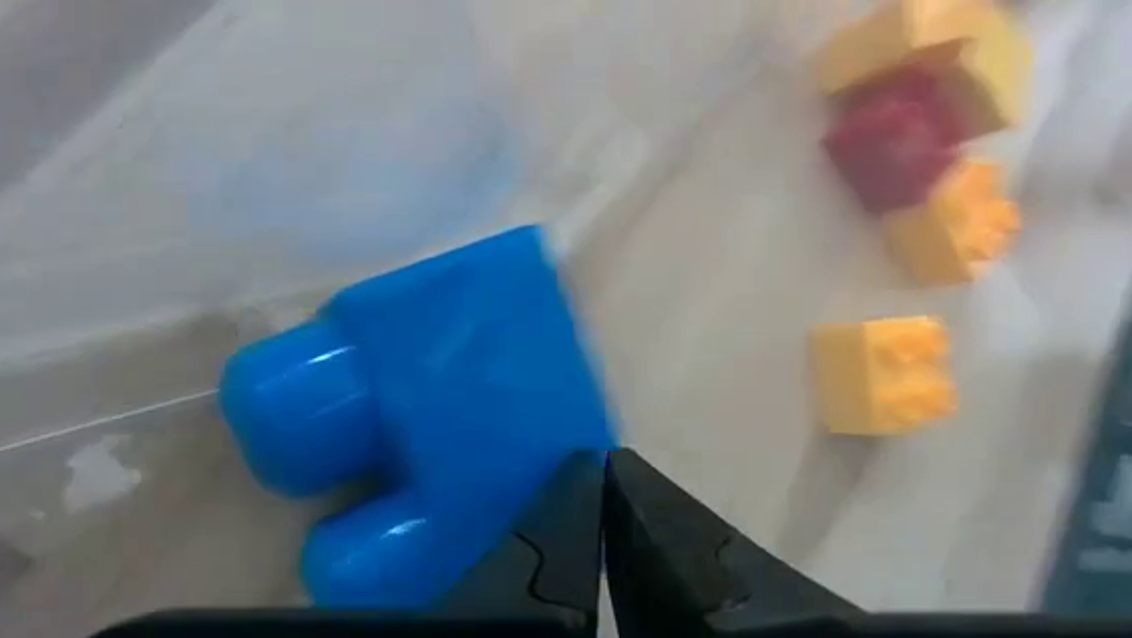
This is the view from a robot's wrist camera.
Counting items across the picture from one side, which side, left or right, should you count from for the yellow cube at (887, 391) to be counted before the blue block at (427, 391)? Right
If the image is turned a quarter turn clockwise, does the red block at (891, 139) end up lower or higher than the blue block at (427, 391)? Lower
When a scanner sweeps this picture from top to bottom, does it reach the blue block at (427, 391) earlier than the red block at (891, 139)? No
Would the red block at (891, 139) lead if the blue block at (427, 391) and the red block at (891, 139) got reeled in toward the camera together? No
